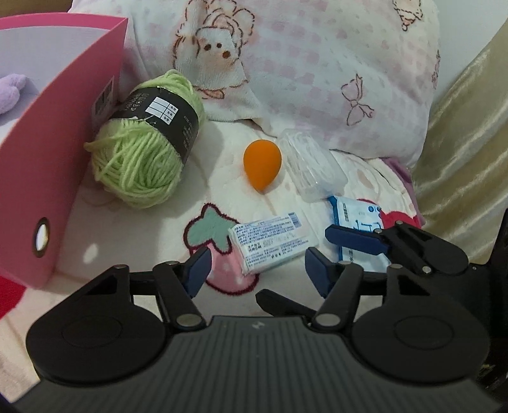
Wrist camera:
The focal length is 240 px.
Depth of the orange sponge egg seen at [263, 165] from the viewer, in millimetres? 211 mm
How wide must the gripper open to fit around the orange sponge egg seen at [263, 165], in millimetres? 37 mm
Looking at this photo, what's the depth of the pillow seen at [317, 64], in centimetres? 23.6 cm
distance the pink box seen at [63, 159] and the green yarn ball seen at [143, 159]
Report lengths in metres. 0.054 m
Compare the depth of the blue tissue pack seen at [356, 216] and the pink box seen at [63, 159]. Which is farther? the blue tissue pack
